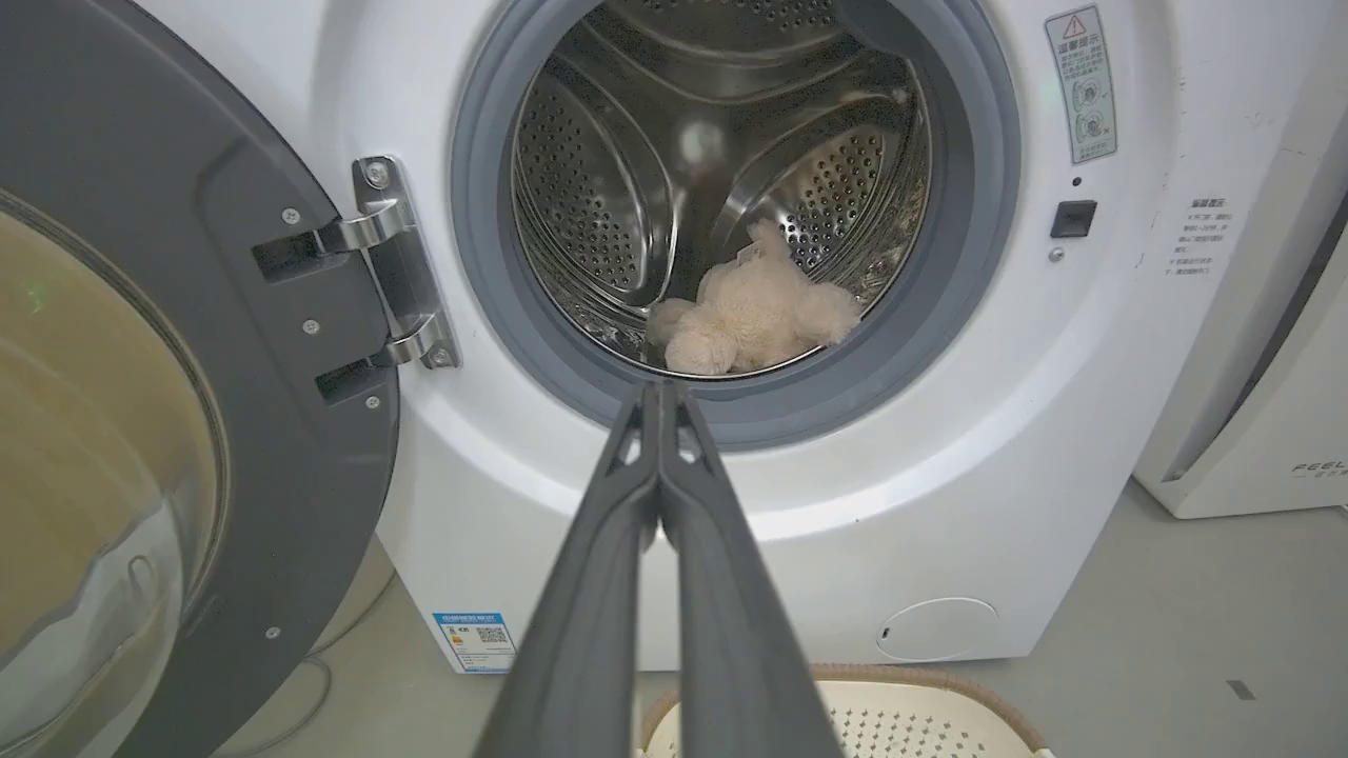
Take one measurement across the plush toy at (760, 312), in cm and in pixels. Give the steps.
Physical size: about 14.4 cm
Opposite edges: (687, 373), (806, 275)
Size in the image = sqrt((806 - 687)^2 + (373 - 275)^2) = 154 px
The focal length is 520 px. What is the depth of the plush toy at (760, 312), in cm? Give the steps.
Depth = focal length * physical size / size in the image = 520 * 14.4 / 154 = 48.6 cm
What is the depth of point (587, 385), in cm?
37.7
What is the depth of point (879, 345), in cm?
38.0
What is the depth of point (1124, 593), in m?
0.593
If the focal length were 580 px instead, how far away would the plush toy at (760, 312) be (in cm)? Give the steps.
Depth = focal length * physical size / size in the image = 580 * 14.4 / 154 = 54.2 cm
